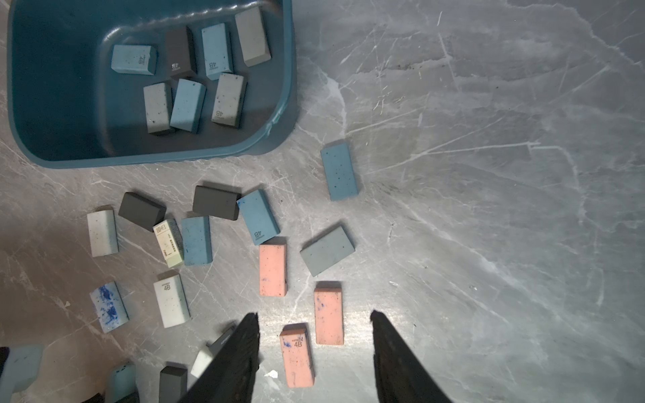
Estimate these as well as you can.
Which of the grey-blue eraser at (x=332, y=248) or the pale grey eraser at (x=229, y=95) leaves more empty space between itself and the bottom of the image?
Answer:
the pale grey eraser
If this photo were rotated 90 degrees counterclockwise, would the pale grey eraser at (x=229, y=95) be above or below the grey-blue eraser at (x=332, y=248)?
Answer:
below
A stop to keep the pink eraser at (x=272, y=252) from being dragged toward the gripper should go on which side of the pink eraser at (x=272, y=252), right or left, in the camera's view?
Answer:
right
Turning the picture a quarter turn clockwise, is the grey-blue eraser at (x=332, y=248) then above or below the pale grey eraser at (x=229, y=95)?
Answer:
below
